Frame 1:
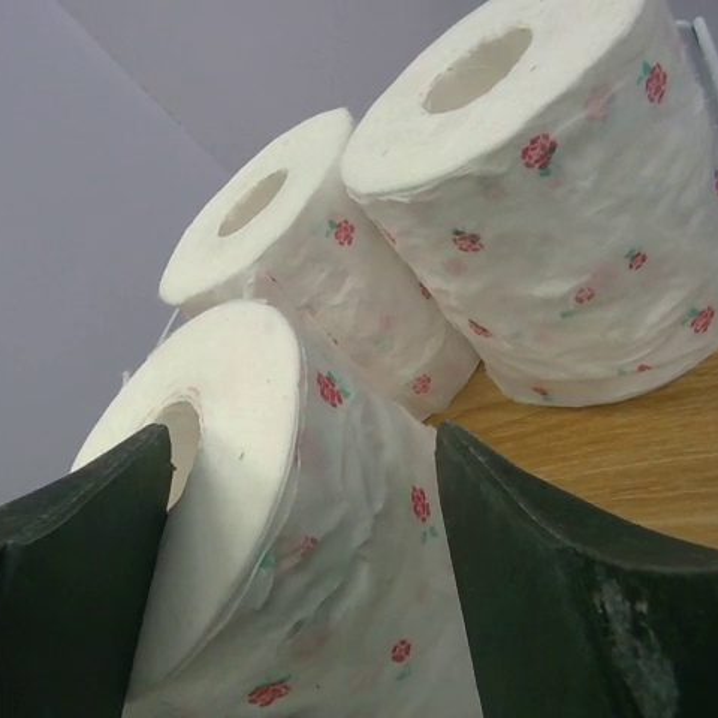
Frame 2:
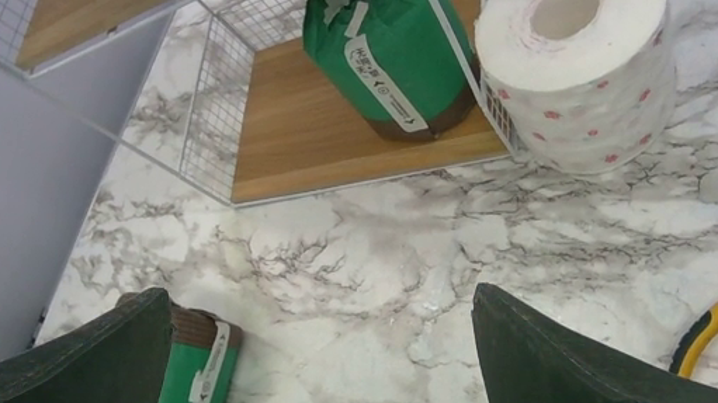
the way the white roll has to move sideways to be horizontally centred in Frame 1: left.
